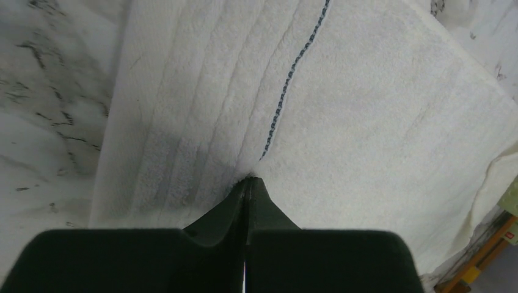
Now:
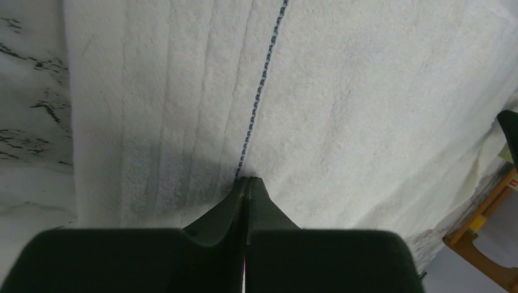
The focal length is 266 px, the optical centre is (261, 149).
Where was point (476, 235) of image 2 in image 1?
[469, 288]
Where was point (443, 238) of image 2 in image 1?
[434, 287]
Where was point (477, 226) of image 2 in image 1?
[470, 278]
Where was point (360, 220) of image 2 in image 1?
hidden
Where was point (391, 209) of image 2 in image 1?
hidden
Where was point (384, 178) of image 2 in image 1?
[376, 204]
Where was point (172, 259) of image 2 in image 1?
on the gripper
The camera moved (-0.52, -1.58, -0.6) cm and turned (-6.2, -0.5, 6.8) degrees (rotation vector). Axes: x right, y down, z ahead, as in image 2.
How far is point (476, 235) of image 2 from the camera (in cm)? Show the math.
In image 1: (469, 288)
Lens distortion: small
With the camera's turn undone = (469, 288) rotated by (6.2, 0.5, -6.8) degrees = (476, 230)
Parallax in y = 230 − 235 = -5 px, too small to triangulate
Depth ≈ 72.9 cm
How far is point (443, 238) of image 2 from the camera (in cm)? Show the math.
In image 1: (434, 287)
Lens distortion: small
With the camera's turn undone = (434, 287) rotated by (6.2, 0.5, -6.8) degrees = (443, 233)
Parallax in y = 233 − 238 = -5 px, too small to triangulate
Depth ≈ 68.6 cm
